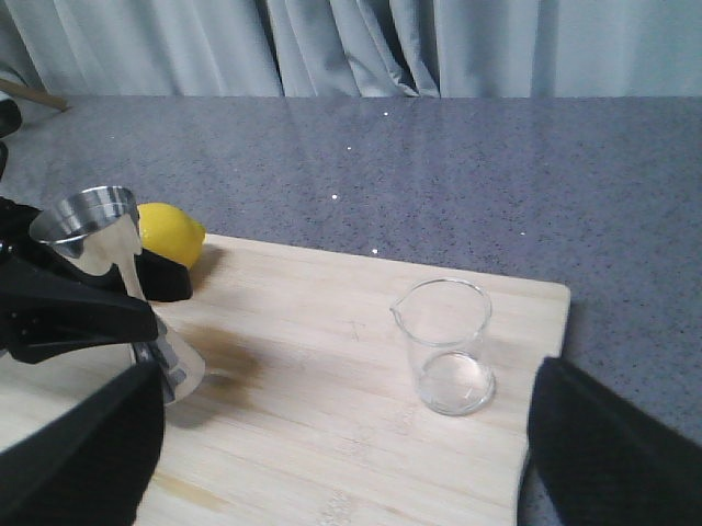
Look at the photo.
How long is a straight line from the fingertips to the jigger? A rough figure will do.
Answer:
20 cm
